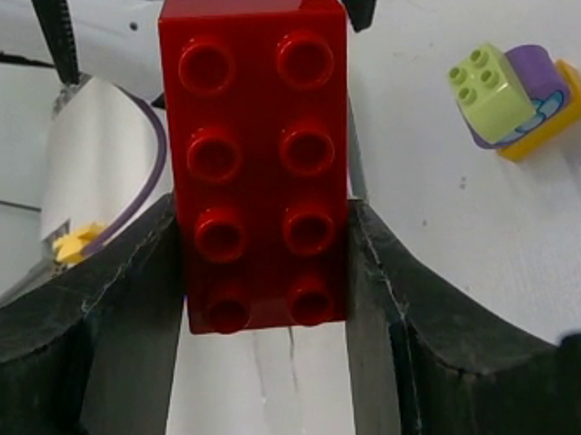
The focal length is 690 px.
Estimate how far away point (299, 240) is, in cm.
12.6
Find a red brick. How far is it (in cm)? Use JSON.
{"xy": [252, 155], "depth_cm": 12.0}
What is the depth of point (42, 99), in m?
2.500
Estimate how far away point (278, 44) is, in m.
0.115
